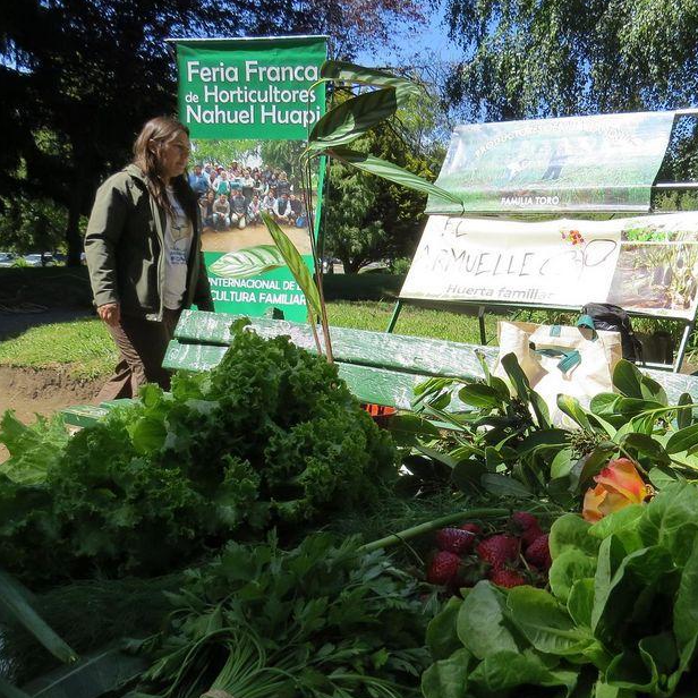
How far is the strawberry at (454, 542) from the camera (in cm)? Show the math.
Edge pixels: (436, 541), (476, 541)
Actual size ~ 7.1 cm
Size in the image = 476 - 436 = 40 px
Focal length ~ 830 px
Distance = focal length * actual size / size in the image = 830 * 7.1 / 40 = 147.3 cm
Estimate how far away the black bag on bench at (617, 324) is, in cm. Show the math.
Edge pixels: (580, 311), (642, 353)
Actual size ~ 29.4 cm
Size in the image = sqrt((642 - 580)**2 + (353 - 311)**2) = 75 px
Distance = focal length * actual size / size in the image = 830 * 29.4 / 75 = 325.4 cm
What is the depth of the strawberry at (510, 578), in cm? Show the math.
Edge pixels: (489, 575), (527, 582)
Actual size ~ 6.2 cm
Size in the image = sqrt((527 - 489)**2 + (582 - 575)**2) = 39 px
Distance = focal length * actual size / size in the image = 830 * 6.2 / 39 = 131.9 cm
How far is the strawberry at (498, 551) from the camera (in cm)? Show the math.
Edge pixels: (476, 550), (519, 550)
Actual size ~ 7.4 cm
Size in the image = 519 - 476 = 43 px
Distance = focal length * actual size / size in the image = 830 * 7.4 / 43 = 142.8 cm
